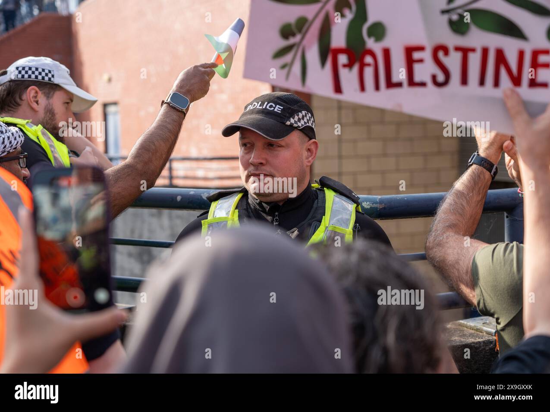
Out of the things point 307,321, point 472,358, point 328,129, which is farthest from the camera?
point 328,129

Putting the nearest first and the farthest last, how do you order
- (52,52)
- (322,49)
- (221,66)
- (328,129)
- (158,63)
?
(322,49) < (221,66) < (328,129) < (158,63) < (52,52)

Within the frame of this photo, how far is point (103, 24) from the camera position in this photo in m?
19.0

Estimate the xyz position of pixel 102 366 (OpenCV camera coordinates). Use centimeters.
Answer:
(-44, 41, 152)

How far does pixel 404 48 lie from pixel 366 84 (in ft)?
0.48

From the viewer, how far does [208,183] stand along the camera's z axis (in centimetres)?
1428

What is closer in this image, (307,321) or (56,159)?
(307,321)

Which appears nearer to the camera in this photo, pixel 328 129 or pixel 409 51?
pixel 409 51

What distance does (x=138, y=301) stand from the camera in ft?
13.1

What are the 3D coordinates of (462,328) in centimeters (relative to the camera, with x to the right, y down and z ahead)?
(131, 86, 420)

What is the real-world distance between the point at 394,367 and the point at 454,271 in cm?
113

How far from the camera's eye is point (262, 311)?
86 centimetres

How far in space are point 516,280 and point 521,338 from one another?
0.70 ft

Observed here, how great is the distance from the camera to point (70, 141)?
385 centimetres

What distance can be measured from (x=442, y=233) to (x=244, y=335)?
160 cm

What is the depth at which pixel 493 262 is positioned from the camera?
208cm

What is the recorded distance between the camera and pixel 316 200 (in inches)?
125

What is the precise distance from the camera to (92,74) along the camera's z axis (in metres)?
20.0

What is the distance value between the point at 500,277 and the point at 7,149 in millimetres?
1754

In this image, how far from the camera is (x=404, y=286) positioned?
1.22 metres

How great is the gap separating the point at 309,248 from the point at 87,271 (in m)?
0.57

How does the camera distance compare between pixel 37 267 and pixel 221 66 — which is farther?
pixel 221 66

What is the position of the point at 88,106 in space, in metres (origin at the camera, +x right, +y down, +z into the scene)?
(-1.25, -0.67, 4.04)
